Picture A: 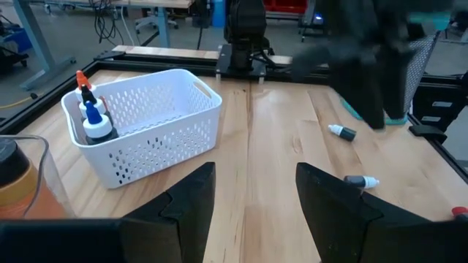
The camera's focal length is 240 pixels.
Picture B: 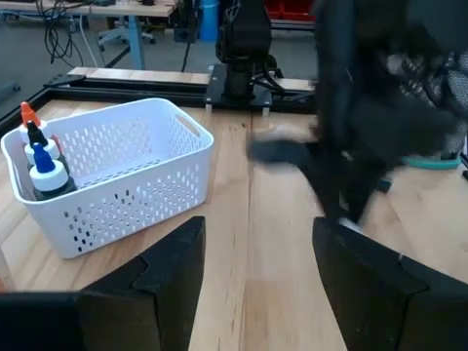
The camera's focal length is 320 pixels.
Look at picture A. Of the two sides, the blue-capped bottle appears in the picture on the left.
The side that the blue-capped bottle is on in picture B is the left.
